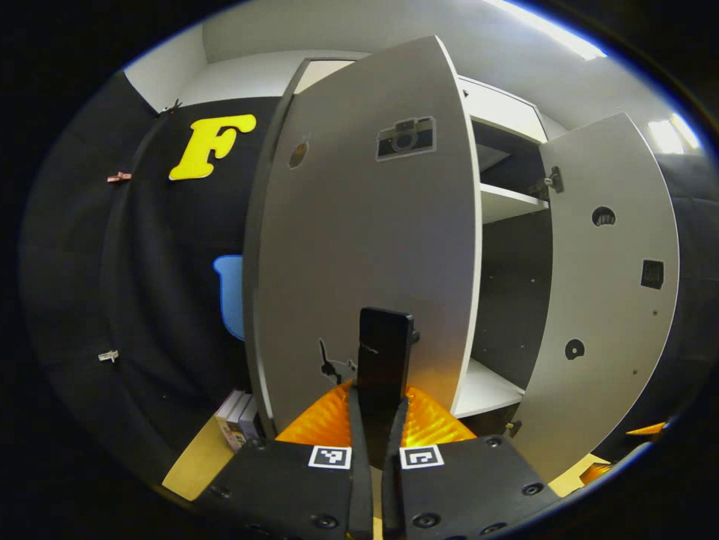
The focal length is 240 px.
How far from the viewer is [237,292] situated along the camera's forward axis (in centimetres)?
66.2

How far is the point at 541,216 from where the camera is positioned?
0.364 metres

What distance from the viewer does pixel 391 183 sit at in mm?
152

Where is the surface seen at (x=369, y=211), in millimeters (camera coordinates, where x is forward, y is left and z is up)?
(161, -7, 46)

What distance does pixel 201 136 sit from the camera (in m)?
0.609

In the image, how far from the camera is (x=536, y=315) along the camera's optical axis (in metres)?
0.374

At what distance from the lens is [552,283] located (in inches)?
13.10

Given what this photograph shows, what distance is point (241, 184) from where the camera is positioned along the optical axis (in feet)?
2.153

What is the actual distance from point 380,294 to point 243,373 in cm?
75.2

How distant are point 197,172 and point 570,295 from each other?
1.062 m

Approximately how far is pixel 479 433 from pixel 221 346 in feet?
2.708

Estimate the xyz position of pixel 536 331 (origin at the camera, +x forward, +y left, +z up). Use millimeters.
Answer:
(365, -349, -139)

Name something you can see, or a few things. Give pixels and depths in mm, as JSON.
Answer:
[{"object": "black handle", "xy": [383, 360], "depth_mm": 109}]

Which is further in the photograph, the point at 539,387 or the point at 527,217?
the point at 527,217

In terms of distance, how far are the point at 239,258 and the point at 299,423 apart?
2.231 ft

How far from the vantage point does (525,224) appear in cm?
41.7

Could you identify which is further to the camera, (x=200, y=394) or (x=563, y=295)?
(x=200, y=394)

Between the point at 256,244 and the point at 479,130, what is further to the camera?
the point at 479,130
